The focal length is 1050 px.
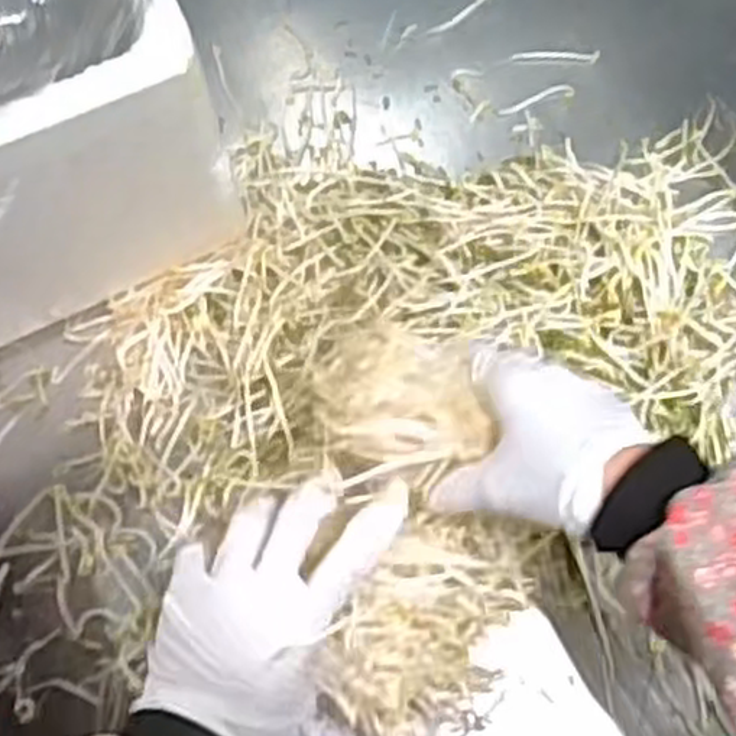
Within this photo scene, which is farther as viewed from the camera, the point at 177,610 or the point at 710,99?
the point at 710,99

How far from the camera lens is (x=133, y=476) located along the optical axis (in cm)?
63.6

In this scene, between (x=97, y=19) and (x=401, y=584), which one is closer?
(x=97, y=19)

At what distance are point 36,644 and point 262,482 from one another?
0.15 metres

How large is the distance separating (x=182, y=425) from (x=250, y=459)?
1.86 inches

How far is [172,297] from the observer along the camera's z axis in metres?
0.65

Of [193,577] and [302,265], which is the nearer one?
[193,577]

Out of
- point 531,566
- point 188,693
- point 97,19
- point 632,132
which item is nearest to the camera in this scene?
point 97,19

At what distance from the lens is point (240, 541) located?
0.53 meters

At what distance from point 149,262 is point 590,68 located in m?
0.33

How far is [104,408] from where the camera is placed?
2.117 ft

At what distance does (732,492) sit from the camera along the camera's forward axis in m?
0.44

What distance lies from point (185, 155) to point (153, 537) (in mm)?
223

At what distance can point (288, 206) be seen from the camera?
2.188 ft

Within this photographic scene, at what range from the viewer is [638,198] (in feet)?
2.19

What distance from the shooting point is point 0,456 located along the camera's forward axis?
647 millimetres

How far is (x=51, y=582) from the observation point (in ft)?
2.04

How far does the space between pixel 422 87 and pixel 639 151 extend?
155 millimetres

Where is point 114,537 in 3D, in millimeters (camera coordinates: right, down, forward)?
(-143, 93, 628)

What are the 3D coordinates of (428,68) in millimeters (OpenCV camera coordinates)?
(43, -209, 709)

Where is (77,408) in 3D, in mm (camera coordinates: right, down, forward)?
(-173, 21, 648)

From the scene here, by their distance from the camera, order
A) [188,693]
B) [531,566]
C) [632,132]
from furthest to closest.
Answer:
[632,132] → [531,566] → [188,693]

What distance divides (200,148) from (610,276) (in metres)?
0.27
